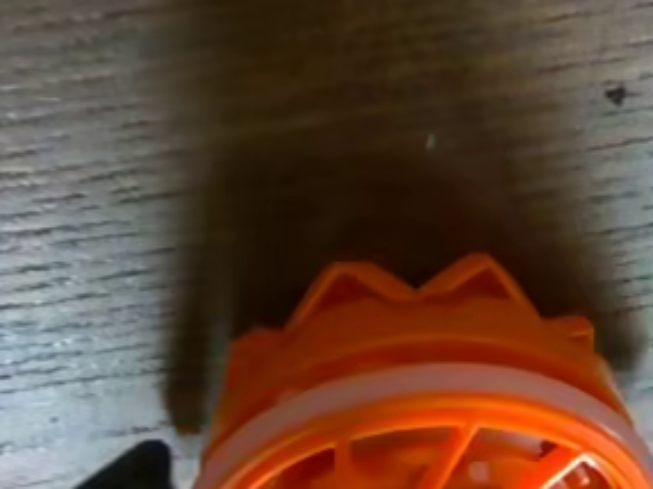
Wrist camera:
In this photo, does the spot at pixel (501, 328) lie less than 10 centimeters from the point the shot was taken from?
Yes

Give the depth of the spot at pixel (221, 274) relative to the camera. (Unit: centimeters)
9.0 centimeters

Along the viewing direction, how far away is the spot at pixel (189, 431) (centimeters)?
10.6 centimeters

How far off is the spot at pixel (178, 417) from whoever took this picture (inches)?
4.1 inches

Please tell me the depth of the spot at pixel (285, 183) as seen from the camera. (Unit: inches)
3.2 inches

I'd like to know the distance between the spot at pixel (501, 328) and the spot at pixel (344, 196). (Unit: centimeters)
2.3 centimeters

